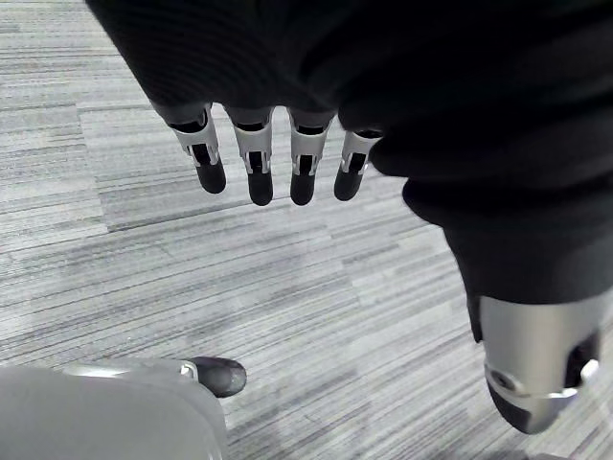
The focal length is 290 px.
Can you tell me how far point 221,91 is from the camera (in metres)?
0.075

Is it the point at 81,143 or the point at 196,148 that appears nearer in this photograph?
the point at 196,148

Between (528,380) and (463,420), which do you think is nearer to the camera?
(528,380)

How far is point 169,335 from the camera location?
0.512 metres

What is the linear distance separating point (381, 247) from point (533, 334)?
674 mm

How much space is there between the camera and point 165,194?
0.589 m

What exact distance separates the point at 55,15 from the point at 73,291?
2.040ft

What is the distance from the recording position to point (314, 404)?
1.800 feet

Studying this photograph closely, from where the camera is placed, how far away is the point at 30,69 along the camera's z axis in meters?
0.576

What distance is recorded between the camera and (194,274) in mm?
559

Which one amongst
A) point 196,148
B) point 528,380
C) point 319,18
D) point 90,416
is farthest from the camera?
point 90,416

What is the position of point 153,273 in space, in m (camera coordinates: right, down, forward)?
(-0.297, 0.062, 0.536)

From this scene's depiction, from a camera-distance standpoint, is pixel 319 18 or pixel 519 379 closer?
pixel 319 18

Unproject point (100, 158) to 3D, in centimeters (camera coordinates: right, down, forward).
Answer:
(-42.0, -15.9, 56.9)

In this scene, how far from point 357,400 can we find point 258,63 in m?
0.634

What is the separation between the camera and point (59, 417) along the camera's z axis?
0.629 ft

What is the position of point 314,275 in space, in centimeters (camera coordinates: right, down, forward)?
(0.0, 8.0, 64.2)

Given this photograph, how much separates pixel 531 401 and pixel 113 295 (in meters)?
0.591

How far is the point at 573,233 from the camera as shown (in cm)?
4.6

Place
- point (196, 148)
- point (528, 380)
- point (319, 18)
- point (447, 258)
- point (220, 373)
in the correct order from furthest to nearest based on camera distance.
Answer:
point (447, 258)
point (220, 373)
point (196, 148)
point (528, 380)
point (319, 18)

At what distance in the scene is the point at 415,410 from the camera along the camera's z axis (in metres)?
0.605

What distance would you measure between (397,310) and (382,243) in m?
0.165

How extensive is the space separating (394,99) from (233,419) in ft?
1.896
